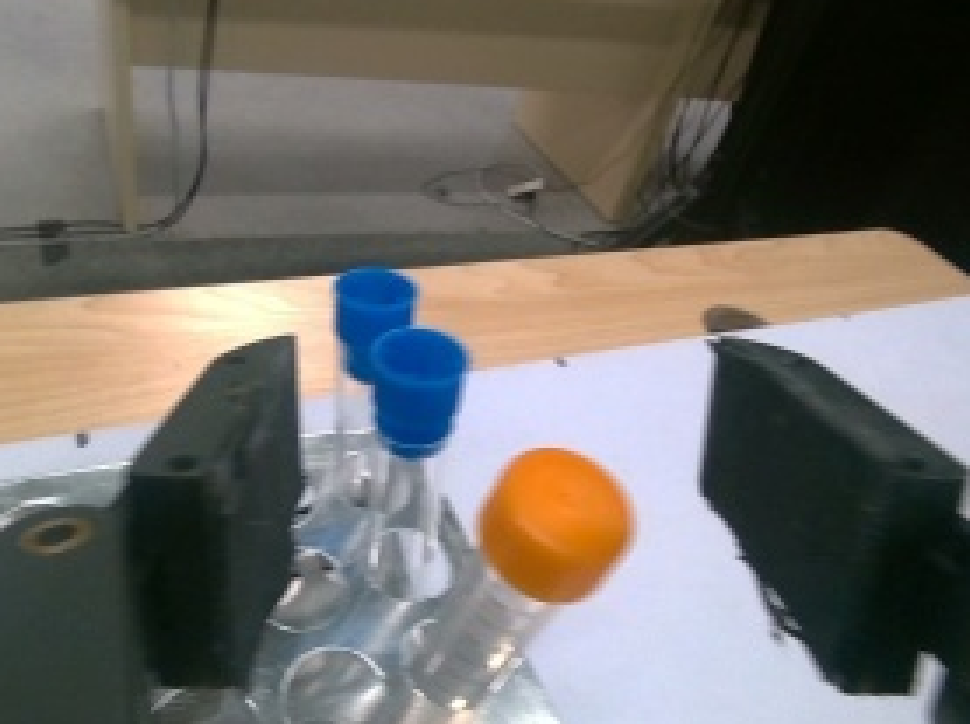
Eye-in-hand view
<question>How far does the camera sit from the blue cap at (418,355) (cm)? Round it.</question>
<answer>13</answer>
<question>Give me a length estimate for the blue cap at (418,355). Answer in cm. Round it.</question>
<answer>2</answer>
